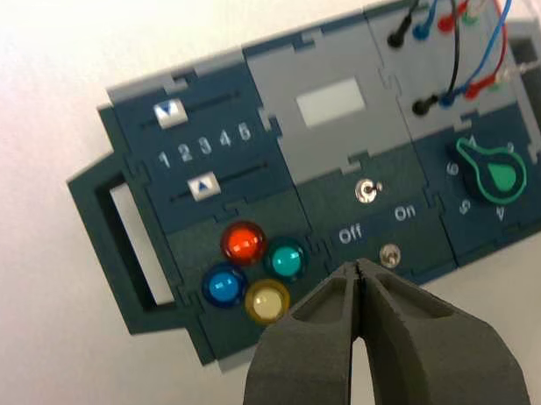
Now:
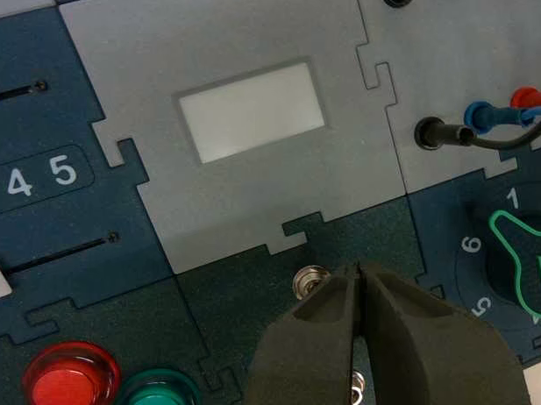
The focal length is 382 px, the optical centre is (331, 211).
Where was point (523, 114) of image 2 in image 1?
[463, 89]
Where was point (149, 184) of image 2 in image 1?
[282, 137]
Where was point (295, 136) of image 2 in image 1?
[351, 112]
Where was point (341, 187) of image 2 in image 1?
[376, 137]
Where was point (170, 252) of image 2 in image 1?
[292, 172]
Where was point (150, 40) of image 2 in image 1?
[283, 72]
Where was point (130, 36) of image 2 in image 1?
[275, 70]
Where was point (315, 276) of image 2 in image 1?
[369, 183]
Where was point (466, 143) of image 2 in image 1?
[435, 101]
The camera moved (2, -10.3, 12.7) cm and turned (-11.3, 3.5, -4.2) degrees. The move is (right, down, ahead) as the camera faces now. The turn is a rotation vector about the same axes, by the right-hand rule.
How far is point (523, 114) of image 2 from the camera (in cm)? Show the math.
In image 1: (463, 89)
Lens distortion: small
Without the rotation = (463, 89) rotated by (11.3, -3.5, 4.2) degrees = (459, 13)
Parallax in y = 13 − 114 = -101 px
Pixels from centre = 13 − 211 = -198 px
Depth = (focal length × move down − pixels from centre × move ahead) ÷ parallax = (382 × (-10.3) − (-198) × 12.7) ÷ (-101) = (-3934.6 − (-2514.6)) ÷ (-101) = -1420 ÷ (-101) = 14.1 cm
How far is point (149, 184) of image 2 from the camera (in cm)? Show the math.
In image 1: (282, 137)
Lens distortion: small
Without the rotation = (282, 137) rotated by (11.3, -3.5, 4.2) degrees = (263, 49)
Parallax in y = 49 − 184 = -135 px
Pixels from centre = 49 − 211 = -162 px
Depth = (focal length × move down − pixels from centre × move ahead) ÷ parallax = (382 × (-10.3) − (-162) × 12.7) ÷ (-135) = (-3934.6 − (-2057.4)) ÷ (-135) = -1877.2 ÷ (-135) = 13.9 cm
